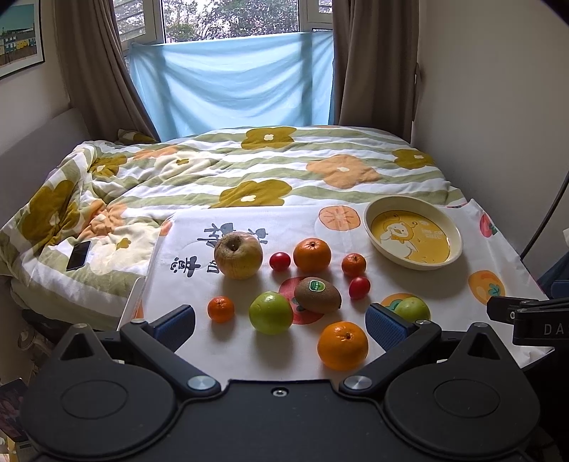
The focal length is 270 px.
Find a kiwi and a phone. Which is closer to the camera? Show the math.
Kiwi: pixel (315, 294), depth ~ 34.4 cm
Phone: pixel (78, 257), depth ~ 70.7 cm
Depths: 34.4 < 70.7
Closer: kiwi
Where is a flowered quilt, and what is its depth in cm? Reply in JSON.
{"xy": [109, 194], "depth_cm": 96.8}
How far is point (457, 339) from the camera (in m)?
0.082
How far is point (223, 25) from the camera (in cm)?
117.1
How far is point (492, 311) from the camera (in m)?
0.153
